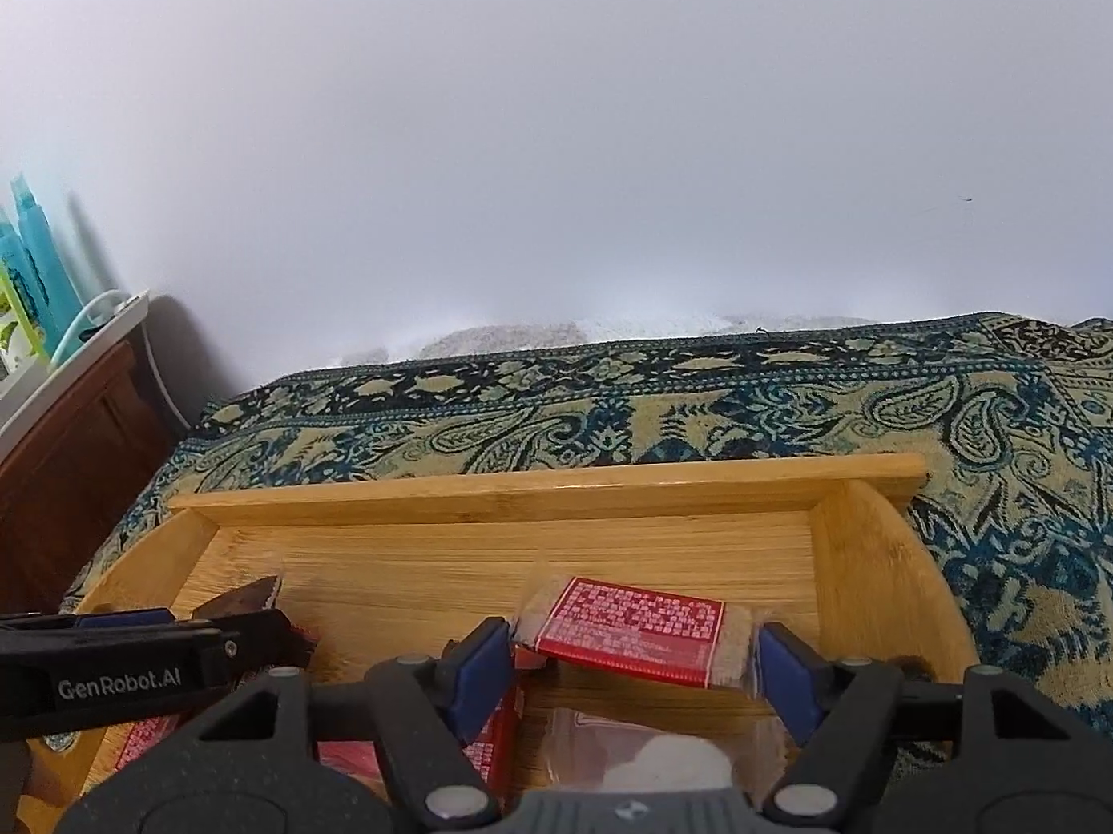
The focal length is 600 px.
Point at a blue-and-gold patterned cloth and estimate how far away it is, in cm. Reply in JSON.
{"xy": [1097, 515], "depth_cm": 19.1}
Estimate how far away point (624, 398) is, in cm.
30.7
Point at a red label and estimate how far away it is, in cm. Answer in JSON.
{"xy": [634, 631], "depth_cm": 15.1}
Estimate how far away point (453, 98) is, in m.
0.316
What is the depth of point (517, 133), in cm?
33.2
